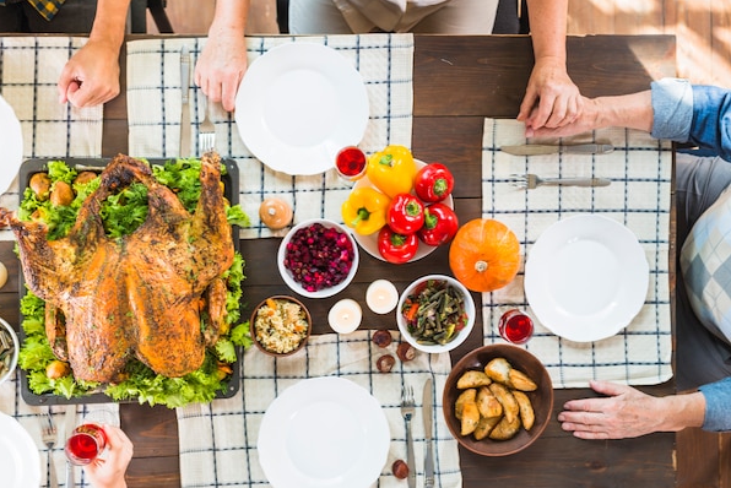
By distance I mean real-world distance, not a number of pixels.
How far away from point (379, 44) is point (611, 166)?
2.12 ft

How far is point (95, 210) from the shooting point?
4.33ft

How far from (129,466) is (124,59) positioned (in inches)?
38.7

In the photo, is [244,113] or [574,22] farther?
[574,22]

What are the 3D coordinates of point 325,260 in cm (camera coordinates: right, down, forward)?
(-9, 4, 144)

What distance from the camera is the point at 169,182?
4.68 ft

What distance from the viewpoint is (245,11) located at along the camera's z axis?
5.02ft

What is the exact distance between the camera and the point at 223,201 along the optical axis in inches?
55.4

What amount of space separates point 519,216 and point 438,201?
0.23 metres

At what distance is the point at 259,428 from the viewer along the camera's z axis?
1.51 meters

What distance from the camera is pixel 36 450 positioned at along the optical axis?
4.83 ft

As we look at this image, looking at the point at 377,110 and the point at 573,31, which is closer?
the point at 377,110

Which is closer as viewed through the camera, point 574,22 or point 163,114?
point 163,114

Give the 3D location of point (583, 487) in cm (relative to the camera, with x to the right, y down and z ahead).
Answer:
(54, 61, 157)

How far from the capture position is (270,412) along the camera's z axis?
149cm

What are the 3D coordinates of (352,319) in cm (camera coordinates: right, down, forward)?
(-3, 18, 149)

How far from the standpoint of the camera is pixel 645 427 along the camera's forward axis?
1.53 metres

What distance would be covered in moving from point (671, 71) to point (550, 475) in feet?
3.44

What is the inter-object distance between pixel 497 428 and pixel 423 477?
23 centimetres

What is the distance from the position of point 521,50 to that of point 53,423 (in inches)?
56.7

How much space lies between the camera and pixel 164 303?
128cm
